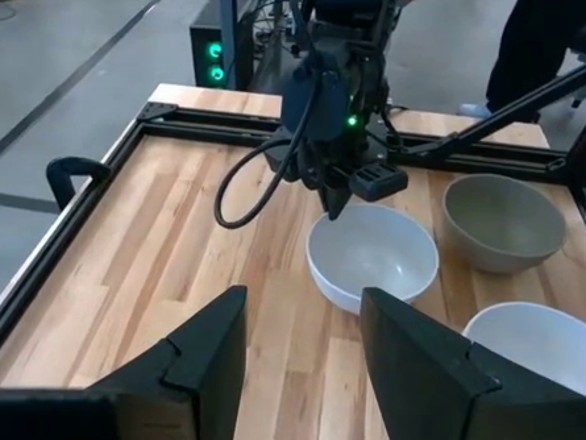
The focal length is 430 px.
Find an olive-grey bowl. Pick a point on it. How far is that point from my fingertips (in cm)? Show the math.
Where the fingertips would meet: pixel (312, 309), depth ≈ 11.0 cm
Olive-grey bowl: pixel (505, 221), depth ≈ 58.5 cm
Ahead = object depth - fingertip depth = 58.5 - 11.0 = 47.5 cm
Right of the fingertips ≈ 31.0 cm
Down from the fingertips ≈ -3.6 cm
Straight-line distance = √(ahead² + right² + down²) = √(47.5² + 31.0² + (-3.6)²) = 56.8 cm
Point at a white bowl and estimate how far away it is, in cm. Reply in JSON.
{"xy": [373, 248], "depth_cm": 54.8}
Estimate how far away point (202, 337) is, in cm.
7.6
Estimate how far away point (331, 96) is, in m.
0.373
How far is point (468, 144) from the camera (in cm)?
67.3
